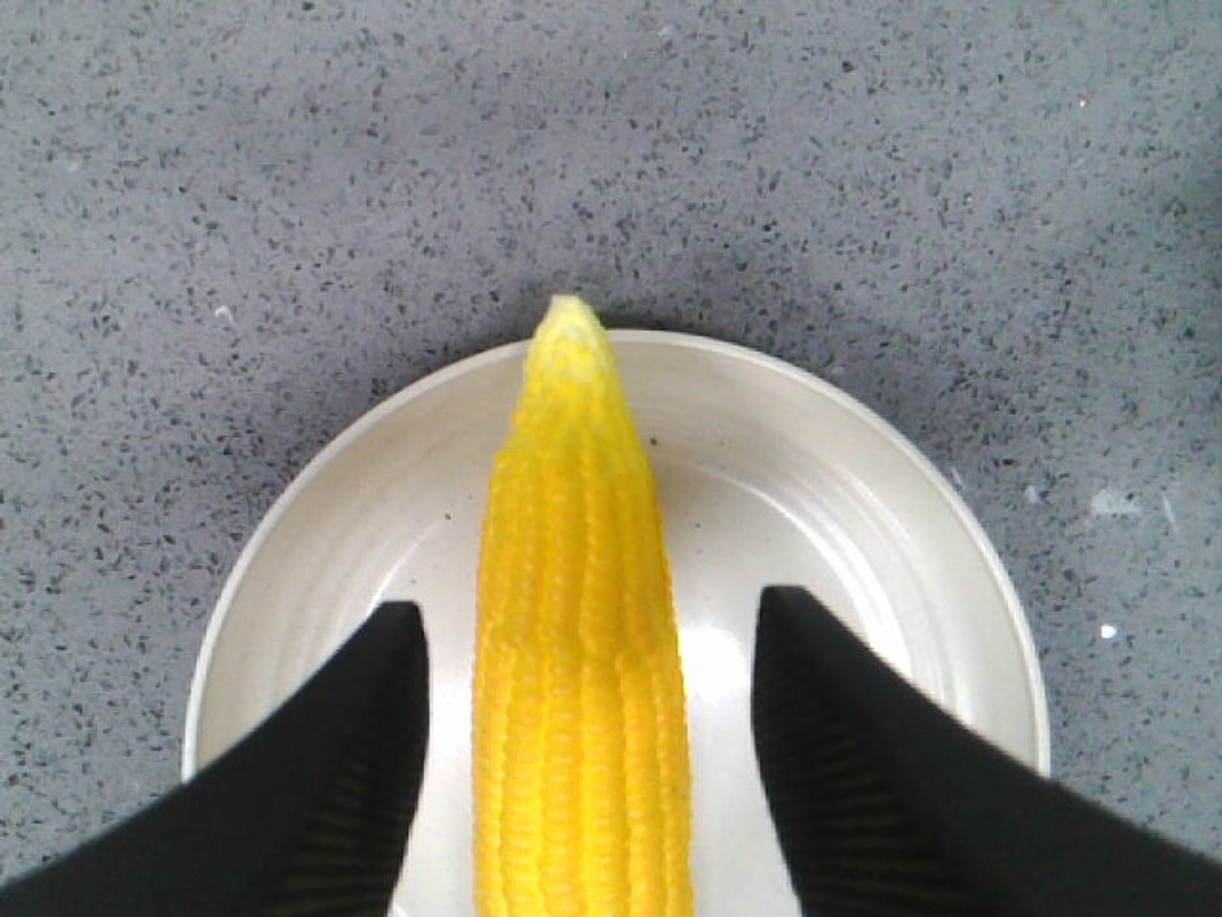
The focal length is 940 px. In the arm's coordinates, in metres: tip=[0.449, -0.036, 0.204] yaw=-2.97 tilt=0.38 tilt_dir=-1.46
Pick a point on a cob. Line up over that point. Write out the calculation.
Cob: pixel (579, 755)
Spot straight below the gripper: (573, 574)
Gap right in the image ~ 0.001 m
Gap up in the image ~ -0.033 m
Image right, in the arm's axes = (cos(yaw), sin(yaw)) = (cos(-2.97), sin(-2.97)) = (-0.985, -0.171)
Image up, in the arm's axes = (-sin(yaw), cos(yaw)) = (0.171, -0.985)
Move = gap right * image right + gap up * image up = 0.001 * (-0.985, -0.171) + (-0.033) * (0.171, -0.985) = (-0.007, 0.032) m
Target = tip + move = (0.449, -0.036) + (-0.007, 0.032) = (0.442, -0.004) m
Length of the move = sqrt((-0.007)**2 + 0.032**2) = 0.033 m
Already lined up (within 0.02 m)? 0.033 >= 0.02, so no
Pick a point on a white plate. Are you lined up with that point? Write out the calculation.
White plate: pixel (787, 486)
Spot straight below the gripper: (573, 574)
Gap right in the image ~ 0.055 m
Gap up in the image ~ 0.015 m
Image right, in the arm's axes = (cos(yaw), sin(yaw)) = (cos(-2.97), sin(-2.97)) = (-0.985, -0.171)
Image up, in the arm's axes = (-sin(yaw), cos(yaw)) = (0.171, -0.985)
Move = gap right * image right + gap up * image up = 0.055 * (-0.985, -0.171) + 0.015 * (0.171, -0.985) = (-0.052, -0.024) m
Target = tip + move = (0.449, -0.036) + (-0.052, -0.024) = (0.397, -0.060) m
Length of the move = sqrt((-0.052)**2 + (-0.024)**2) = 0.057 m
Lined up (within 0.02 m)? 0.057 >= 0.02, so no
